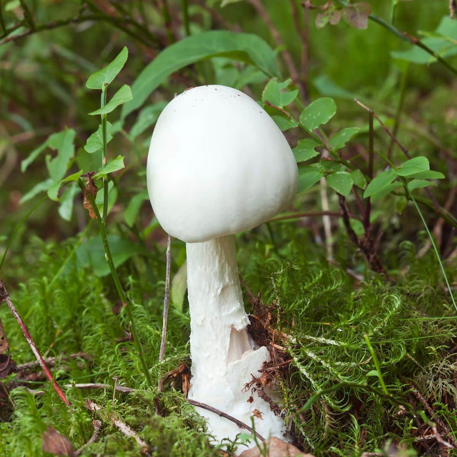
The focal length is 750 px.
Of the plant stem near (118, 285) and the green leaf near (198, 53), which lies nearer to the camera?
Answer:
plant stem
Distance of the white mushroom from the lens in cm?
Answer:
27.7
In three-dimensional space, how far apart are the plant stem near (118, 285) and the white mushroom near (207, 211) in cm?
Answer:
4.4
